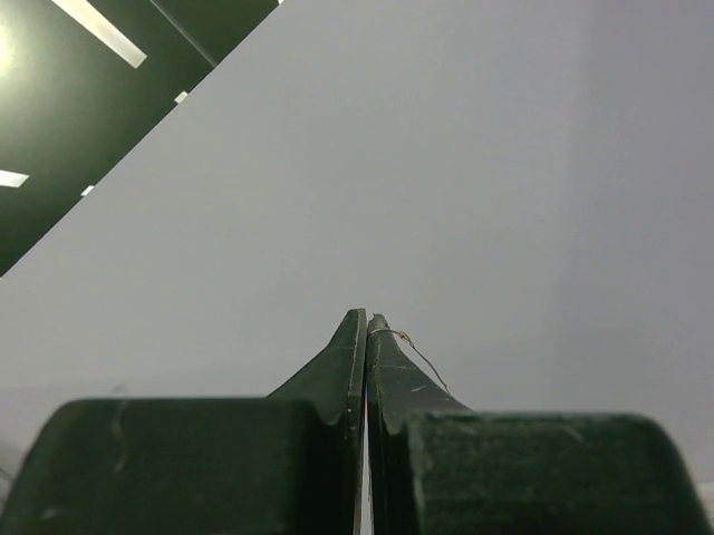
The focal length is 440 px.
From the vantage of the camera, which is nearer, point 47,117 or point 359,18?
point 359,18

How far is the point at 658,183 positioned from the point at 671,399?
303 mm

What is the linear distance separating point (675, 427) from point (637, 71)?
49.0cm

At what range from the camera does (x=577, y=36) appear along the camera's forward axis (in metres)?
0.532

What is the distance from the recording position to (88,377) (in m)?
0.552

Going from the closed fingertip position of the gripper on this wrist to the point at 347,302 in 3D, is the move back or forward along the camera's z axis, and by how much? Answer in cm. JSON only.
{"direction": "forward", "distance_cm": 41.1}

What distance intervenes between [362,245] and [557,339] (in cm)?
29.4

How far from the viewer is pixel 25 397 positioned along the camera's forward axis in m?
0.549

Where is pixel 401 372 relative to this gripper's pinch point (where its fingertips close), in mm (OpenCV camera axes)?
(7, 3, -57)

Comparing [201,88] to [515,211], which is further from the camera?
[515,211]

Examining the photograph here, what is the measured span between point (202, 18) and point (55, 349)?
1.587 ft

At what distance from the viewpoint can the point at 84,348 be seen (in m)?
0.547

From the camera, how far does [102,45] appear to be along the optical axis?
1951 millimetres

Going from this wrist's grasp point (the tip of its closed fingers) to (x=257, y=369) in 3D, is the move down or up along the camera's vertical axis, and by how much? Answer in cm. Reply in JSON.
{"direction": "down", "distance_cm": 11.2}

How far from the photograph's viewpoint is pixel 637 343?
59.3cm

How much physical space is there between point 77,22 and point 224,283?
6.223ft

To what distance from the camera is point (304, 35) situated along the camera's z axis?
0.513m

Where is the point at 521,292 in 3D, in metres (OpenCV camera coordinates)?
(0.210, 0.032, 0.574)

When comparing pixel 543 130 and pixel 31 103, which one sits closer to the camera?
pixel 543 130

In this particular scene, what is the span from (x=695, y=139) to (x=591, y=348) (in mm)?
303

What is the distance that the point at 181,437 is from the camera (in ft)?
0.105

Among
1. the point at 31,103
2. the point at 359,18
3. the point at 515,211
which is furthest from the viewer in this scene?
the point at 31,103

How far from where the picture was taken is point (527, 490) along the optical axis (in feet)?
0.097

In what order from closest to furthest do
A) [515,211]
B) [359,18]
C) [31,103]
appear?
[359,18], [515,211], [31,103]

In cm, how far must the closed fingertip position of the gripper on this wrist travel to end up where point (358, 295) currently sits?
41.1

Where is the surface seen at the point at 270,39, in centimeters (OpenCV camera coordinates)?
(-10.9, -27.1, 51.2)

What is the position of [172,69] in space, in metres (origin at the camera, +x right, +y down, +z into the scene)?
(-1.073, -1.120, 2.434)
